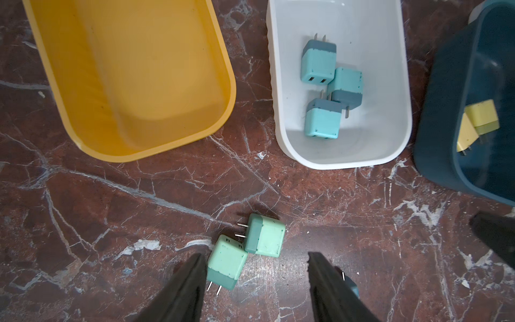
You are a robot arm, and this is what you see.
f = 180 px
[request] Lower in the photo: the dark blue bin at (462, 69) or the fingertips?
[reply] the fingertips
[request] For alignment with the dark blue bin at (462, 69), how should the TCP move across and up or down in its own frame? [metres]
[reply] right by 0.272 metres / up by 0.080 metres
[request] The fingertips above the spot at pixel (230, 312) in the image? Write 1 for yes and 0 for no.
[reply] 1
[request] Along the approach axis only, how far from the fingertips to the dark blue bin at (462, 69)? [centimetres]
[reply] approximately 20.0 centimetres
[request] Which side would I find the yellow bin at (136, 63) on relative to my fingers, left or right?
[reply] left
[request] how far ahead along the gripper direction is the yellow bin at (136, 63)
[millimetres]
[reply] approximately 198 millimetres
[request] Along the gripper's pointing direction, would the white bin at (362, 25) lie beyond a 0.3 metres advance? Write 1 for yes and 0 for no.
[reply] 0
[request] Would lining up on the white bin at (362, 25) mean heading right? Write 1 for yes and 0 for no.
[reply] 1
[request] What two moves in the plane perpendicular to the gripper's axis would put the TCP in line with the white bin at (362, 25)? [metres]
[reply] right by 0.157 metres / up by 0.134 metres
